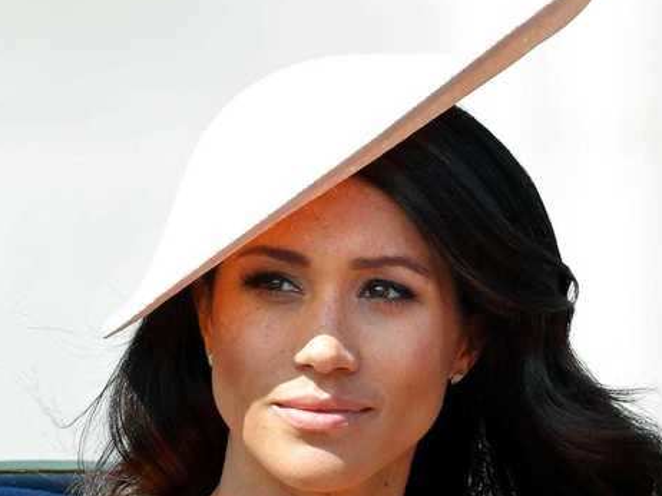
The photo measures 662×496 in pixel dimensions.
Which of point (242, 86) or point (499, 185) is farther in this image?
point (242, 86)

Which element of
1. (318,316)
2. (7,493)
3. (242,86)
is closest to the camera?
(318,316)

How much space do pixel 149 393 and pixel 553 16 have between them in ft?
3.25

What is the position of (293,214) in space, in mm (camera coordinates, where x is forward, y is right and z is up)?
(5813, -47, 41)

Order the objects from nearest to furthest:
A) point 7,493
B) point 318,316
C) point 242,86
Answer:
point 318,316 < point 7,493 < point 242,86

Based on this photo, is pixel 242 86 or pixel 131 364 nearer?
pixel 131 364

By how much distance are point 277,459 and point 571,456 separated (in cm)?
90

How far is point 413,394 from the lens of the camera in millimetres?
5936

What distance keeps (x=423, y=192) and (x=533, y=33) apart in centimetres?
27

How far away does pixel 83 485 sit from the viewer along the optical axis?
6890 millimetres

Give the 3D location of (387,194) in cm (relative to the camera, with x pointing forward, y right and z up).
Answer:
(586, 7, 7)

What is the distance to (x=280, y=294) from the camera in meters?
5.84

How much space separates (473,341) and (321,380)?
2.05 ft

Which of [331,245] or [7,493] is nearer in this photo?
[331,245]

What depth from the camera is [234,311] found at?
587 centimetres

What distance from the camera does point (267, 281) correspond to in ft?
19.3

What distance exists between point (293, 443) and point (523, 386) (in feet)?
2.77

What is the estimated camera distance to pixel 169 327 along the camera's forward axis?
6.30m

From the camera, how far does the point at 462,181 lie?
5942 mm

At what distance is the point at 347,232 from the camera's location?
5.81 meters

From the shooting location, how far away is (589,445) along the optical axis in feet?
21.4

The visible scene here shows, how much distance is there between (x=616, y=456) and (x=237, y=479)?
744 millimetres

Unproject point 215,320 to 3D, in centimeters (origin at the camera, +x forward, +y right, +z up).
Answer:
(595, -15, -9)
